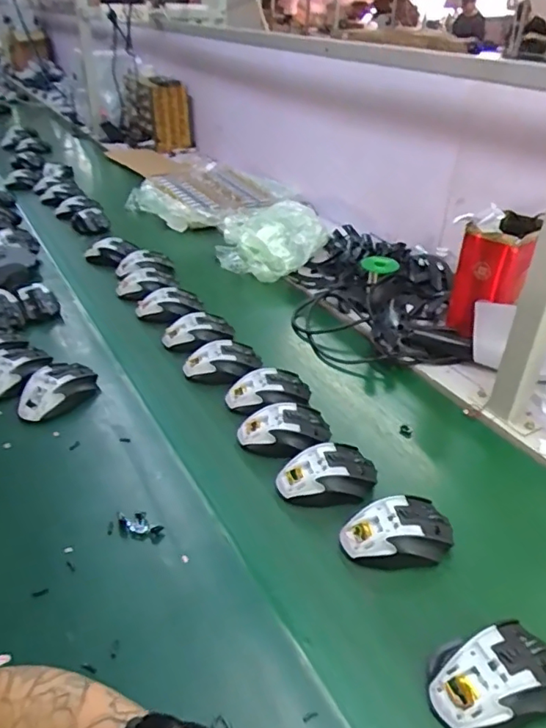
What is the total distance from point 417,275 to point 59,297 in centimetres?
68.2

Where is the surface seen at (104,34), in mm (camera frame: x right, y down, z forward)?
(-754, -1474, 2457)

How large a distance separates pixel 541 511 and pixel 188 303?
64.2 centimetres

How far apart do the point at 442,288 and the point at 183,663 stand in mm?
792

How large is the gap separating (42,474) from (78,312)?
0.43m

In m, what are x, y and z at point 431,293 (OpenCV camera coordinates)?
(0.301, -0.134, 1.040)

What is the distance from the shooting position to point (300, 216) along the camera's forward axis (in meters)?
1.19

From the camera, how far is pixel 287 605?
52.6cm

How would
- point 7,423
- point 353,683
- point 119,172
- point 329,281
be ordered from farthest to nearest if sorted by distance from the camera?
point 119,172
point 329,281
point 7,423
point 353,683

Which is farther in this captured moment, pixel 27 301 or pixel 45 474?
pixel 27 301

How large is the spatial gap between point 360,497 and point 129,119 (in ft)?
6.32

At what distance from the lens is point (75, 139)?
222.5 centimetres

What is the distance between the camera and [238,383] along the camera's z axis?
2.593 feet

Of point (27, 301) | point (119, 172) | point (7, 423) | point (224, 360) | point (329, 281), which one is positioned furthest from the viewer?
point (119, 172)

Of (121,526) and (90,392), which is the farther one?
(90,392)

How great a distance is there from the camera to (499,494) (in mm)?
772

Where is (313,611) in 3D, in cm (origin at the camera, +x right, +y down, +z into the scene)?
(3.9, 23.6, 52.3)

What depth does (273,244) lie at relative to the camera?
44.31 inches

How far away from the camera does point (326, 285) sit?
3.577ft

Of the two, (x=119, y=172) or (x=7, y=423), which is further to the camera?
(x=119, y=172)

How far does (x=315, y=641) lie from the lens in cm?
49.8

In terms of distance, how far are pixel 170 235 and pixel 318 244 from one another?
0.46 meters

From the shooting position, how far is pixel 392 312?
901 millimetres
